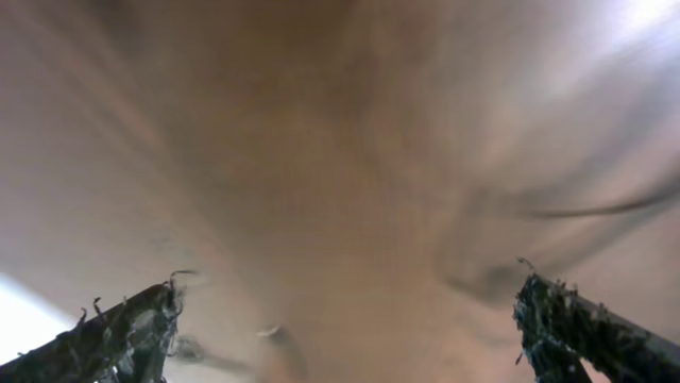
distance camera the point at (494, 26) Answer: 12.1 cm.
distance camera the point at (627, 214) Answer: 16.5 cm.
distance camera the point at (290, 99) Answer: 15.9 cm.
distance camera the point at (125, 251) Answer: 30.5 cm.
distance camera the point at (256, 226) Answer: 23.6 cm.
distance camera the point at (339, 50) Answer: 13.8 cm.
